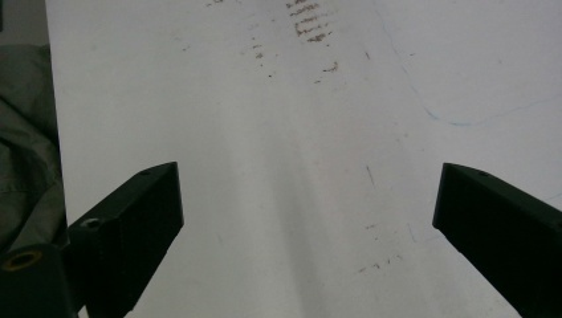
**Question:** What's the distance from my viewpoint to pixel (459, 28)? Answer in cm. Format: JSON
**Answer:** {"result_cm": 25.7}

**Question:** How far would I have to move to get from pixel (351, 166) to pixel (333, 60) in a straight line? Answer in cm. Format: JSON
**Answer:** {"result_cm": 9.6}

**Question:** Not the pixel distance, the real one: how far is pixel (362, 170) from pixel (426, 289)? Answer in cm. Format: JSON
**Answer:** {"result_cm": 9.5}

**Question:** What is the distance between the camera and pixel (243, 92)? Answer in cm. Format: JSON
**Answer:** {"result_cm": 24.7}

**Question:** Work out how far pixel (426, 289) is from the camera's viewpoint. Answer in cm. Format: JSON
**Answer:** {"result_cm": 20.2}

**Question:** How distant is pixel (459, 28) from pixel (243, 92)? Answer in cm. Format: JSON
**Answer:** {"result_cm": 20.2}

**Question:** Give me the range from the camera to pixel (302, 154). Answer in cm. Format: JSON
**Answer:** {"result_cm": 23.1}

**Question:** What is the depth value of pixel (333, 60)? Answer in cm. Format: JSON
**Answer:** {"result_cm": 25.2}

